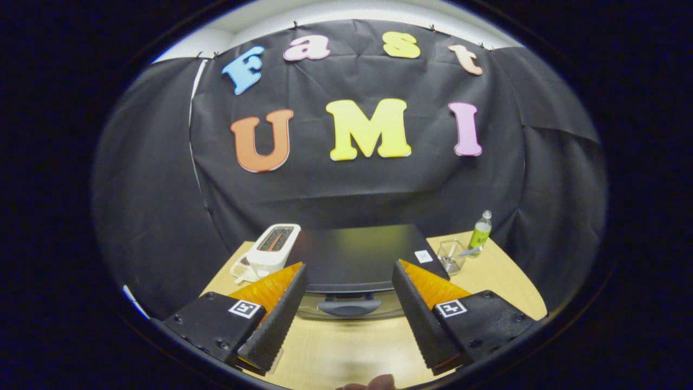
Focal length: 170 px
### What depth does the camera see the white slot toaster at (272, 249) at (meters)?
The white slot toaster at (272, 249) lies at roughly 0.424 m from the camera.

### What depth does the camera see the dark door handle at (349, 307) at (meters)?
The dark door handle at (349, 307) lies at roughly 0.227 m from the camera.

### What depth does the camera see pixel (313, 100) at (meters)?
Pixel (313, 100) lies at roughly 0.647 m from the camera.

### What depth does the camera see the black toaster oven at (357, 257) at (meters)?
The black toaster oven at (357, 257) lies at roughly 0.345 m from the camera.

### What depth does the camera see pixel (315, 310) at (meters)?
Pixel (315, 310) lies at roughly 0.282 m from the camera.

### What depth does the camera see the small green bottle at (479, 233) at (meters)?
The small green bottle at (479, 233) lies at roughly 0.452 m from the camera.

